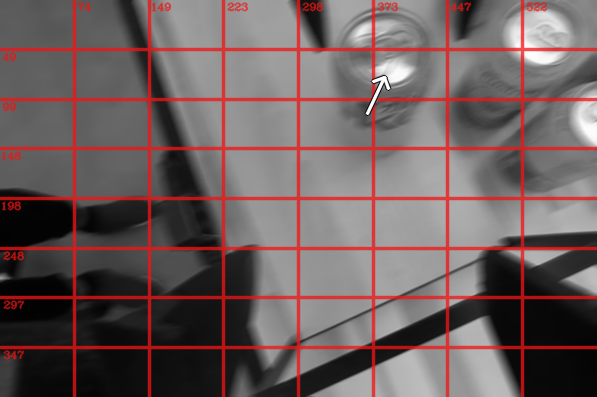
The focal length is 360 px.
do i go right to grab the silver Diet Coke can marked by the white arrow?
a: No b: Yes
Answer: b
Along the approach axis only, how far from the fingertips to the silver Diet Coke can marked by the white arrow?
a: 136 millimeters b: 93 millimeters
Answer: a
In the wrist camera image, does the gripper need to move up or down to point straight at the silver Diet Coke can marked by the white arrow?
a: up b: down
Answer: a
